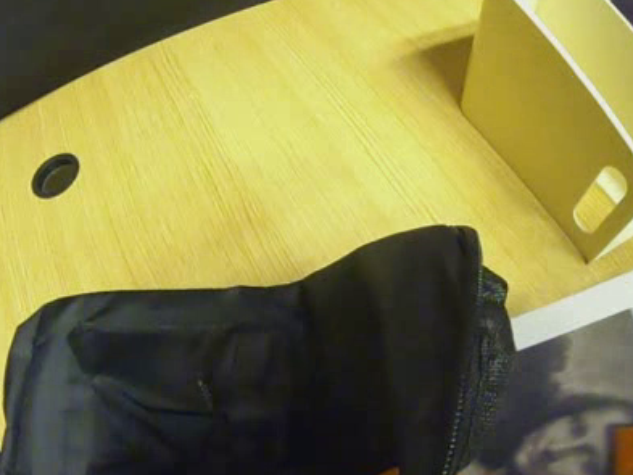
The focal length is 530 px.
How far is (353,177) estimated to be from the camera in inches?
18.55

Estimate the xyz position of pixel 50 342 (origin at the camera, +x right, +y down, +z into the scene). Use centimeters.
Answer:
(-20.4, 8.2, 34.7)

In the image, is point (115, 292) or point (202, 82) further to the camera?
point (202, 82)

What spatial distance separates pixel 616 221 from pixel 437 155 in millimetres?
189

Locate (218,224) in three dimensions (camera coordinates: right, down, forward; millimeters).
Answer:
(-89, -14, 461)

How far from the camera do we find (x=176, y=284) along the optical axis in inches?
17.16

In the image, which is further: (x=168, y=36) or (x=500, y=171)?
(x=168, y=36)

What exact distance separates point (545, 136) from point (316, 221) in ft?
0.69

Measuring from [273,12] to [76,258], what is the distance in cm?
41.6

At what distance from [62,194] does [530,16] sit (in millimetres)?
477

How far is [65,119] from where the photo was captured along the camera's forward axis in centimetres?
56.2

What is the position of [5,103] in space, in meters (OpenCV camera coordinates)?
(-0.406, -0.198, 0.556)

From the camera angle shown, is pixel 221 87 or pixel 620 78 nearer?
pixel 620 78

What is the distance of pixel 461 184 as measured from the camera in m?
0.46

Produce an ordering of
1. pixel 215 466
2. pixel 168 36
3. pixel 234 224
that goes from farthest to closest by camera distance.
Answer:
1. pixel 168 36
2. pixel 234 224
3. pixel 215 466

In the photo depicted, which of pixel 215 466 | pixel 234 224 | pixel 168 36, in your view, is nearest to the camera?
pixel 215 466

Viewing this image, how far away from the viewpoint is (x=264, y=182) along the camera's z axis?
0.48m

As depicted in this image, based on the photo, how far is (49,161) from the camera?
1.741 ft

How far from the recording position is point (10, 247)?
48.3cm

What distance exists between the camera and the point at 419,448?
12.5 cm

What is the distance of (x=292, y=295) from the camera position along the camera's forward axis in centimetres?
38.5

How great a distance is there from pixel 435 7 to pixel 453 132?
246 millimetres

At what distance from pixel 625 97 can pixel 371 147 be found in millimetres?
241
